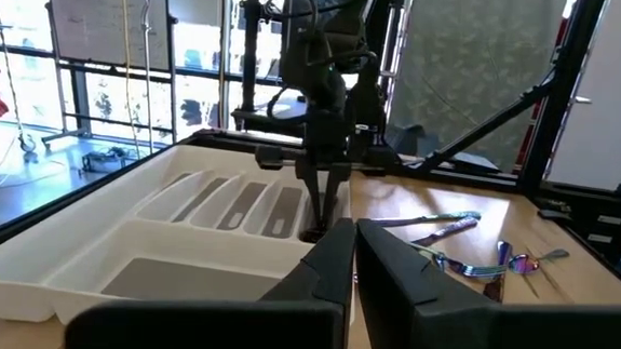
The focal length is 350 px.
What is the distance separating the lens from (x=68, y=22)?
3001 millimetres

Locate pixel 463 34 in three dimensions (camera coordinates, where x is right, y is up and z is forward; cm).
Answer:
(88.7, 81.1, 199.0)

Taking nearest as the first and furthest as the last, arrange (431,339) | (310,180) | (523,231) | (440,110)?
(431,339), (310,180), (523,231), (440,110)

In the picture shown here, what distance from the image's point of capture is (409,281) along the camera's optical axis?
6.6 cm

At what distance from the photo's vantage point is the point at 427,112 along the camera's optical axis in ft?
7.058

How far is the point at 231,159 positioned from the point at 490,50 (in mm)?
1929

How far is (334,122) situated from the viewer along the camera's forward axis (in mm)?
450

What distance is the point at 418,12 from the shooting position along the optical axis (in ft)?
6.551

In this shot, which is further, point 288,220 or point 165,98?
point 165,98

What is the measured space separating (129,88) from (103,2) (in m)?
0.700

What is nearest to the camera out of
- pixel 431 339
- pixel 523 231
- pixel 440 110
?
pixel 431 339

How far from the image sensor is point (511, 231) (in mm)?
563

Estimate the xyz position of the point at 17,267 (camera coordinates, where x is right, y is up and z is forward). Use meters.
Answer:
(-0.266, -0.085, 0.321)

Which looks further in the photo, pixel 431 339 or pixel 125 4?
pixel 125 4

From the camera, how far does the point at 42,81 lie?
3249 millimetres

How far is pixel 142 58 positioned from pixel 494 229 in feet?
10.619

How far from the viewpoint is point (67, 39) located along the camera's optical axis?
10.014 ft

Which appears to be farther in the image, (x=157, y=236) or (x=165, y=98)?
(x=165, y=98)

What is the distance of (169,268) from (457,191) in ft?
1.876

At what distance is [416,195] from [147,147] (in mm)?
3243

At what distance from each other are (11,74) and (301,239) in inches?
156.47

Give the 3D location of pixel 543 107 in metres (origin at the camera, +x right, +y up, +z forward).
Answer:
(0.449, 0.129, 0.656)

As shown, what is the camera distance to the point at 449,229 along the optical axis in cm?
54.6
